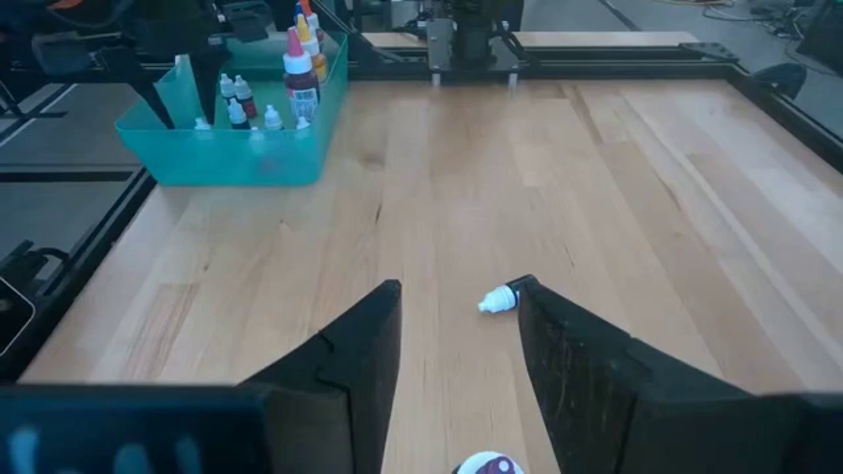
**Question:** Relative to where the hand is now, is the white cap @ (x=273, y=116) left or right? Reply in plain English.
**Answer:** The white cap @ (x=273, y=116)? left.

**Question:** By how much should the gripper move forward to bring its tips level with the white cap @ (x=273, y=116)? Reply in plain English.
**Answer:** 0.370 meters in the pointing direction.

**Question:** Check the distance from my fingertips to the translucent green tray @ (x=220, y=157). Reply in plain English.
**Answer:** 0.367 meters from the fingertips.

